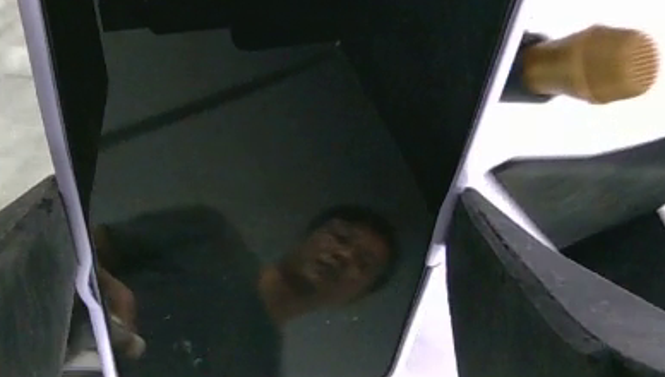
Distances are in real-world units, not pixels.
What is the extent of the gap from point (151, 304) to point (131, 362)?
2.3 centimetres

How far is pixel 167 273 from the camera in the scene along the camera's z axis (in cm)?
15.0

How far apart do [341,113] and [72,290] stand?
57 mm

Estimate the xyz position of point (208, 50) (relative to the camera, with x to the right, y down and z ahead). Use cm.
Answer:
(-1.9, -2.1, 11.3)

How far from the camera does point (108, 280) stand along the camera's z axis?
0.149 metres

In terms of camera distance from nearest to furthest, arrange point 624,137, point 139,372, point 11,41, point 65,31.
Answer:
point 65,31 < point 139,372 < point 11,41 < point 624,137

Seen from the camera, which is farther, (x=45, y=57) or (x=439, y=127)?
(x=439, y=127)

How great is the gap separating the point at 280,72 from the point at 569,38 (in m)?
0.374

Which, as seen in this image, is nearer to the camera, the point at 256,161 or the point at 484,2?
the point at 484,2

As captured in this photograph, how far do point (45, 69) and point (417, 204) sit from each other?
0.071 meters

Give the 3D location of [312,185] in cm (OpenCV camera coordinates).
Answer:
(-0.4, -0.1, 13.8)

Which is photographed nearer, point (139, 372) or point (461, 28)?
point (461, 28)

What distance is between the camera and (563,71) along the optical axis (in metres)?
0.454

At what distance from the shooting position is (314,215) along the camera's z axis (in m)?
0.143

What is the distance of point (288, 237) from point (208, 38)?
0.050m

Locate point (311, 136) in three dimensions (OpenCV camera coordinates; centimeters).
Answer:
(-0.4, -0.9, 12.9)

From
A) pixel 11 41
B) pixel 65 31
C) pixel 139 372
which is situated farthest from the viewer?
pixel 11 41

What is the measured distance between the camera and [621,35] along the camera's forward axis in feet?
1.411

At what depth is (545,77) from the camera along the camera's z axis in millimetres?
469

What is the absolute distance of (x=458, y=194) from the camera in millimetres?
138

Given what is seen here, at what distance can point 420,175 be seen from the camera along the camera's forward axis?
13.7cm

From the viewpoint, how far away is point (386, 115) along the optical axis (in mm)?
126
